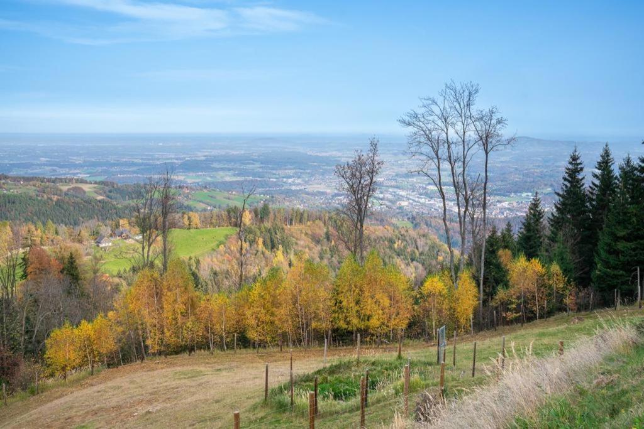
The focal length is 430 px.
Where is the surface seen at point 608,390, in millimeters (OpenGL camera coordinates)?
(3660, -2250, -5508)

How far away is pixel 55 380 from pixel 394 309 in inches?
841

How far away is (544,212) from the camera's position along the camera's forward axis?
43.8 metres

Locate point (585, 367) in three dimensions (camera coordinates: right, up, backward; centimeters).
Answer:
(412, -239, -673)

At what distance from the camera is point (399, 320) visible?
2450 centimetres

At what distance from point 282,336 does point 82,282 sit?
32.2 m

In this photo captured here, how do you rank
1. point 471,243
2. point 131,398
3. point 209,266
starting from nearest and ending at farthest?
1. point 131,398
2. point 471,243
3. point 209,266

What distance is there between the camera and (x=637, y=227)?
81.3 feet

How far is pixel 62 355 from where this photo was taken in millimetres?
27625

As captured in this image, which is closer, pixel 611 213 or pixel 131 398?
pixel 131 398

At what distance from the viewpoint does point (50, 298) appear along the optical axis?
123ft

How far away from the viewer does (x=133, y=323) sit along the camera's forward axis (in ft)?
91.7

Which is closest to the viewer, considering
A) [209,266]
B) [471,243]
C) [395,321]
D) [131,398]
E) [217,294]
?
[131,398]

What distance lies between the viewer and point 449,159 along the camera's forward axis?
23625 mm

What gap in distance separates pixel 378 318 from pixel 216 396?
1147 centimetres

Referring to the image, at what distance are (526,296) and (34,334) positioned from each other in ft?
122

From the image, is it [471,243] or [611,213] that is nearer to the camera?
[611,213]

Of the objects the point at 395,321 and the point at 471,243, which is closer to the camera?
the point at 395,321

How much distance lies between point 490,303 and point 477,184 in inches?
422

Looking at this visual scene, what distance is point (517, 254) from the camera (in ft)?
127

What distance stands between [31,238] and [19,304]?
113ft

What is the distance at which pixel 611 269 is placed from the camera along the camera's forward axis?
1022 inches

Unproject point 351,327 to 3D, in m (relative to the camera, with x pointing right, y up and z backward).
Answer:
(1.71, -6.49, -24.70)
